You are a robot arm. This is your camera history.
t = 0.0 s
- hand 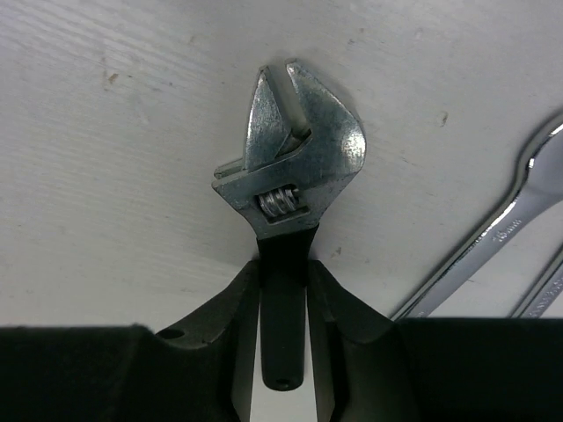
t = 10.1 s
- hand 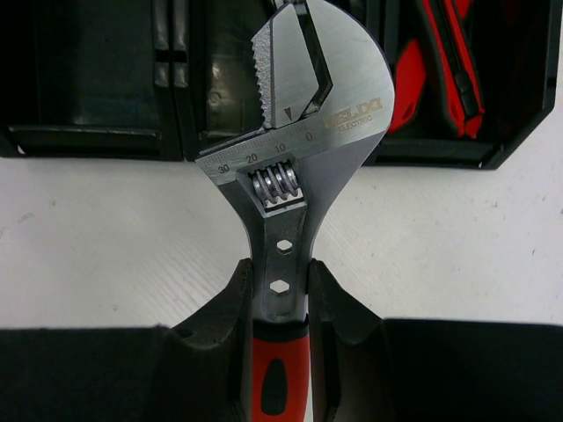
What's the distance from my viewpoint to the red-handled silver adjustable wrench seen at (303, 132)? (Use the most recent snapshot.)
10.4cm
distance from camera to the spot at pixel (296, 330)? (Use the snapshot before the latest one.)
16.7cm
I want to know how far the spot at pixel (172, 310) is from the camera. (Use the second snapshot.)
27.4cm
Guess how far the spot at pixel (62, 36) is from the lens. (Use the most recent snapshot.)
24.6cm
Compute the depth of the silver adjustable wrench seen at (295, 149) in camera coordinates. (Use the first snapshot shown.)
10.9cm
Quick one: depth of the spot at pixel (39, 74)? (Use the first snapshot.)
9.9cm
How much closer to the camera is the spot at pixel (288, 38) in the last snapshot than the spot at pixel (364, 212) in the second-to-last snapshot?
3.7cm
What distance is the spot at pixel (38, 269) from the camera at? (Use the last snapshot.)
25.8cm
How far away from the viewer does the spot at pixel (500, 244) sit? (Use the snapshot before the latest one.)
13.8cm
